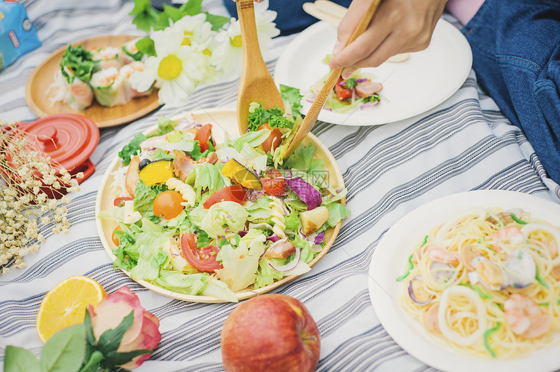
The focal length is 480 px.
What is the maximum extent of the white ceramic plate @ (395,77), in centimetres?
23.1
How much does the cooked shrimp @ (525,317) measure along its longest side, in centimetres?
3.8
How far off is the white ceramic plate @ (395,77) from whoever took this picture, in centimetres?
57.7
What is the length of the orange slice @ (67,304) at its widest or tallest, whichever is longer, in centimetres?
6.9
